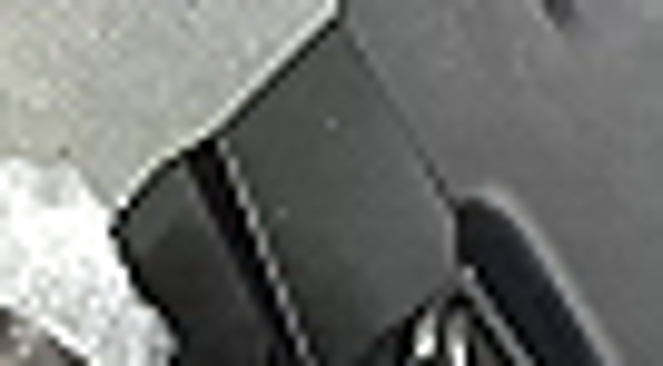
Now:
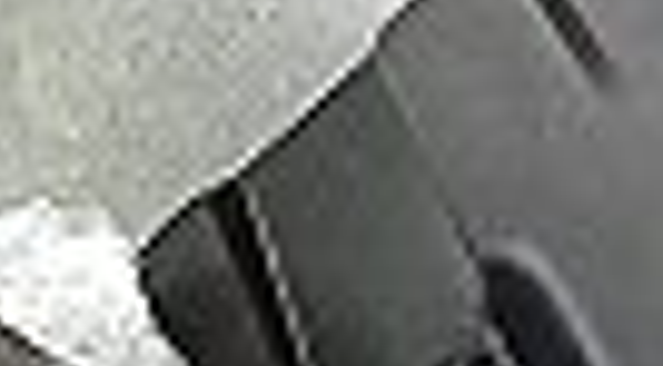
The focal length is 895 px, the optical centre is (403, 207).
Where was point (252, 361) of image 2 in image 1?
[233, 313]
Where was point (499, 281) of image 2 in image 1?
[470, 221]
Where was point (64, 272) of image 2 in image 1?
[43, 242]
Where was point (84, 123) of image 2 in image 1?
[58, 92]
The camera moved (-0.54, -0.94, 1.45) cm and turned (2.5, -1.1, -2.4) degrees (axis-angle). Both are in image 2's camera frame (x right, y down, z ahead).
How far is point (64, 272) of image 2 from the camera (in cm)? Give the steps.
In image 1: (43, 242)
Lens distortion: small
Corrected for the turn = (43, 242) rotated by (-2.5, 1.1, 2.4) degrees = (60, 266)
Disparity in y = 266 - 272 = -6 px, too small to triangulate
Estimated depth ≈ 51.4 cm
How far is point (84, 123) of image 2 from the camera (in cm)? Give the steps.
In image 1: (58, 92)
Lens distortion: small
Corrected for the turn = (58, 92) rotated by (-2.5, 1.1, 2.4) degrees = (83, 118)
Disparity in y = 118 - 123 = -5 px, too small to triangulate
Estimated depth ≈ 120.1 cm
